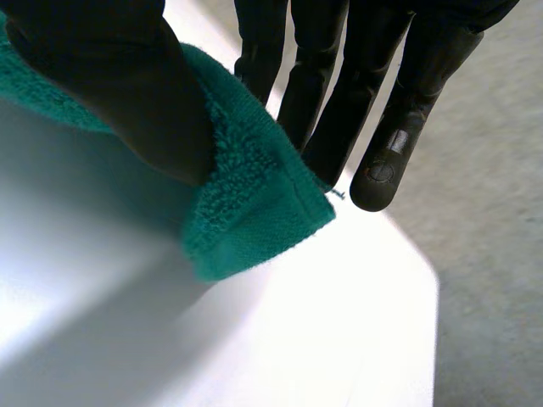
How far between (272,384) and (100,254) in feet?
0.634

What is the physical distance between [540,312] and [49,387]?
0.862 m

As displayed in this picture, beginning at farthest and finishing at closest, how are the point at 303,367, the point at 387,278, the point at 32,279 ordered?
the point at 387,278
the point at 303,367
the point at 32,279

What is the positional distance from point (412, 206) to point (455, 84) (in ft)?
0.857

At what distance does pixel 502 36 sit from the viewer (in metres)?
0.580

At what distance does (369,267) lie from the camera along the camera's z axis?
553 mm

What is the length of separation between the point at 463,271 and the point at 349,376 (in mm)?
495

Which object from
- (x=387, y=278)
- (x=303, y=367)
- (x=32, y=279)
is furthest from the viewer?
(x=387, y=278)

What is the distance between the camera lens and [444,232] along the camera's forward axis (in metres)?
0.728

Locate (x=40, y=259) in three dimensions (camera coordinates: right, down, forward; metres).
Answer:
(-0.169, 0.044, 0.245)

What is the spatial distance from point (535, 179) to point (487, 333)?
367mm

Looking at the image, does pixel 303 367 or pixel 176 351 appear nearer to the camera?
pixel 176 351

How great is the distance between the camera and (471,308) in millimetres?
751

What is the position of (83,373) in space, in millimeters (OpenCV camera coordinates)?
(-127, 118, 226)

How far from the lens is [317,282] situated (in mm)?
437

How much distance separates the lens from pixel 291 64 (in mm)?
764

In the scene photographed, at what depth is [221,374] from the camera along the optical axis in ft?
0.929

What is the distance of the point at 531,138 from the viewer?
0.607 m

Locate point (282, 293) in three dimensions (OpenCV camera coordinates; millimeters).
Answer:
(16, 107, 383)

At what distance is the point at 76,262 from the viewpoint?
259mm

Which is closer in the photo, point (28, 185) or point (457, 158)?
point (28, 185)

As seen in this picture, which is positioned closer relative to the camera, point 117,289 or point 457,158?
point 117,289

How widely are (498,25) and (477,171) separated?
0.264 m
